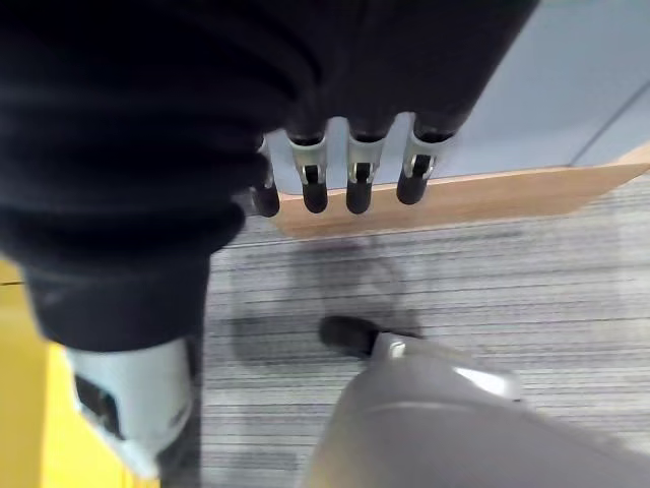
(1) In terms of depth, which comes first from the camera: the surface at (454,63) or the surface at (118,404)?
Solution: the surface at (454,63)
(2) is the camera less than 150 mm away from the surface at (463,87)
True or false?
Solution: true
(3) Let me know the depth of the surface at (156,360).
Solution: 107 mm
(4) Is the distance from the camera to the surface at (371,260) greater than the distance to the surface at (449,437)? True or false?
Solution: true
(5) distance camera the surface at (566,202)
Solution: 465 mm
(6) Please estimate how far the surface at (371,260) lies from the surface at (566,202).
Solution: 293 mm
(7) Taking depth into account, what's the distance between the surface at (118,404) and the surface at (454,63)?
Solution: 144 mm
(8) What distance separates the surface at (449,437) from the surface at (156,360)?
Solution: 165 mm
